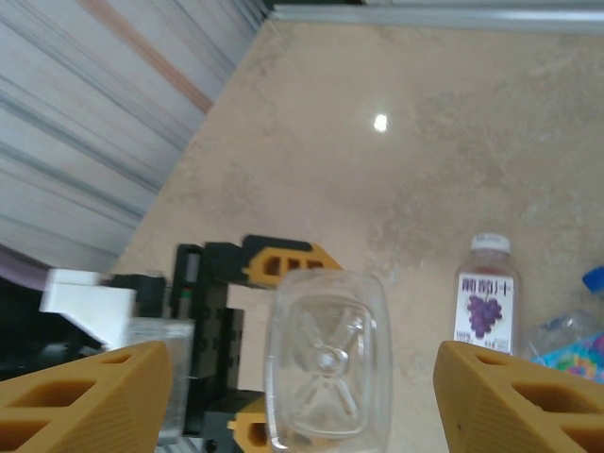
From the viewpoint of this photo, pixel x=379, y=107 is 23 in away.
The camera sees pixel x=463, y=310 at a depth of 15 in.
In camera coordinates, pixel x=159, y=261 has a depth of 28 in.
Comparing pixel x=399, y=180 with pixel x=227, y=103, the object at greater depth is pixel x=227, y=103.
